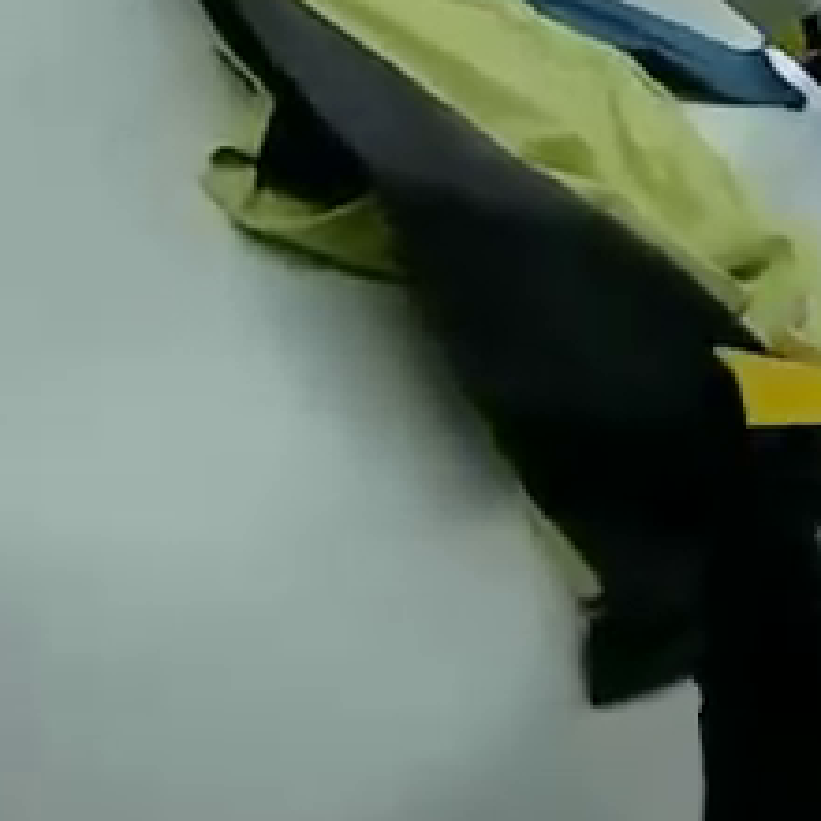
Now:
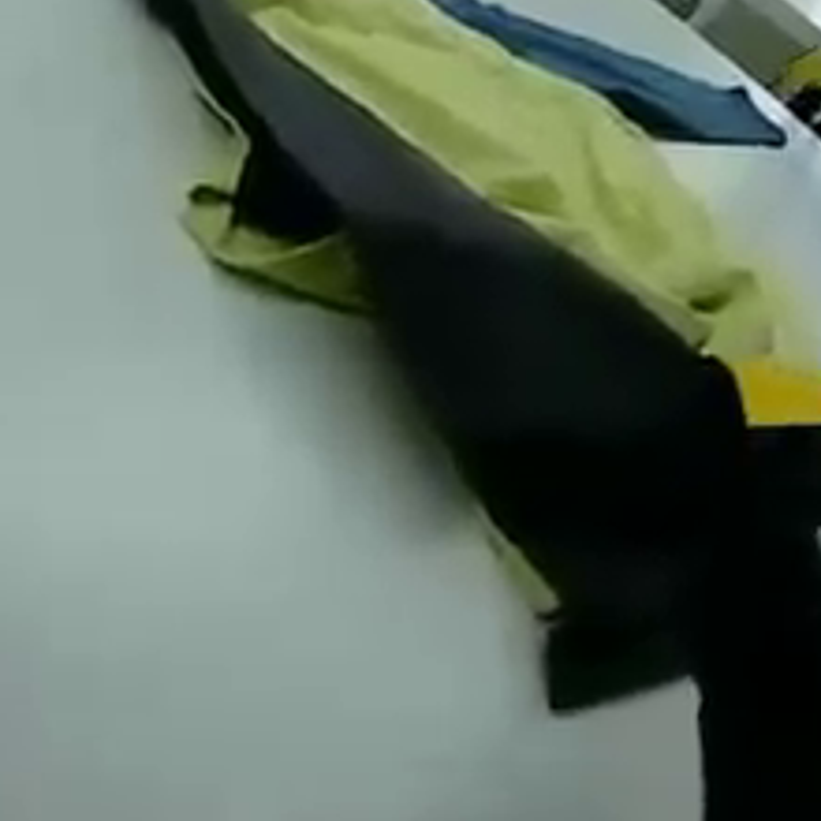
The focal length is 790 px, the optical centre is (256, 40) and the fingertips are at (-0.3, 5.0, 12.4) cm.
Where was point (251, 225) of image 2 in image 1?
[277, 188]
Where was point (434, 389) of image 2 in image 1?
[470, 358]
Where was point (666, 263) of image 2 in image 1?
[702, 227]
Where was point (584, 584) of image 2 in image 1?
[624, 569]
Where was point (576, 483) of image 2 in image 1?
[614, 461]
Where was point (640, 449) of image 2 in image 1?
[671, 433]
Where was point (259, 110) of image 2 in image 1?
[282, 66]
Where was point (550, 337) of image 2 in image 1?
[594, 303]
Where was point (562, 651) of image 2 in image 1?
[603, 642]
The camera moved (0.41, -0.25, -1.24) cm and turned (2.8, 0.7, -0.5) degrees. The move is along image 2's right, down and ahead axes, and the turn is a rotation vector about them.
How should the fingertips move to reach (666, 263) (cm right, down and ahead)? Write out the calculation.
In image 1: (702, 227)
Lens distortion: too large to triangulate
Depth ≈ 27.2 cm
Right of the camera ≈ 16.1 cm
Down from the camera ≈ 8.8 cm
Offset = (right, down, depth) − fingertips = (16.1, 8.8, 27.2) − (-0.3, 5.0, 12.4) = (16.4, 3.8, 14.8) cm
Would closing now pinch that exact spot? no
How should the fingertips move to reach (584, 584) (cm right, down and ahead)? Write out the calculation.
In image 1: (624, 569)
Lens distortion: too large to triangulate
Depth ≈ 15.4 cm
Right of the camera ≈ 8.4 cm
Down from the camera ≈ 14.0 cm
Offset = (right, down, depth) − fingertips = (8.4, 14.0, 15.4) − (-0.3, 5.0, 12.4) = (8.7, 9.0, 3.0) cm
Would closing now pinch that exact spot? no
